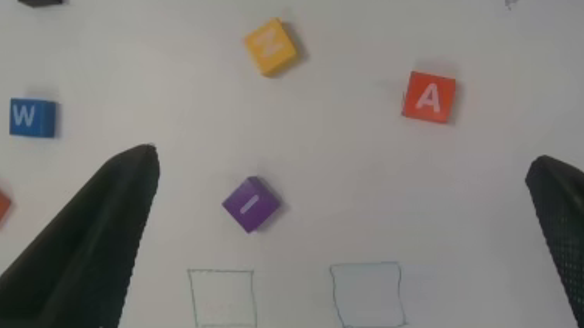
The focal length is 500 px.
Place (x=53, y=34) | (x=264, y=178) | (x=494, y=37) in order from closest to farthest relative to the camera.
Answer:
1. (x=494, y=37)
2. (x=264, y=178)
3. (x=53, y=34)

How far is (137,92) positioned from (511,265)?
0.303m

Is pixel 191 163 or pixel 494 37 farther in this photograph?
pixel 191 163

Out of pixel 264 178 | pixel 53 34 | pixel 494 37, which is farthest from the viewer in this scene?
pixel 53 34

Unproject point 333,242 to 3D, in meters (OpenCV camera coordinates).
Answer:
(0.031, 0.057, 0.364)

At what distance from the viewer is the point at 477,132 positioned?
1.121 feet

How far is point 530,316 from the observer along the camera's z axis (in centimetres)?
33.6

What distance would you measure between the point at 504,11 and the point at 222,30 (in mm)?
198

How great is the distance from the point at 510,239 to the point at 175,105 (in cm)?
26.1

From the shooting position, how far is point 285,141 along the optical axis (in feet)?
1.215

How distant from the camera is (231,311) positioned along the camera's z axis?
0.381 meters

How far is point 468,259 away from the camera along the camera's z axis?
344 millimetres

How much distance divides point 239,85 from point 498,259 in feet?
0.728

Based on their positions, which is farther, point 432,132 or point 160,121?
point 160,121

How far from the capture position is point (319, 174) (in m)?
0.365

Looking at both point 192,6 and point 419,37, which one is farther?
point 192,6

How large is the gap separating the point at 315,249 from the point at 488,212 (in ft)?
0.408

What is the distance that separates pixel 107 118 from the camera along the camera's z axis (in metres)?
0.400

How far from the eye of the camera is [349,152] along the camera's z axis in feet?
1.184

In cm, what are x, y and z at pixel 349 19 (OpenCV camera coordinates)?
(4.1, -10.2, 35.9)

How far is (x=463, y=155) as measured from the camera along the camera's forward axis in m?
0.344

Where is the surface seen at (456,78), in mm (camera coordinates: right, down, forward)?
(112, -58, 344)

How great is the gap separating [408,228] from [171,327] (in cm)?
20.0
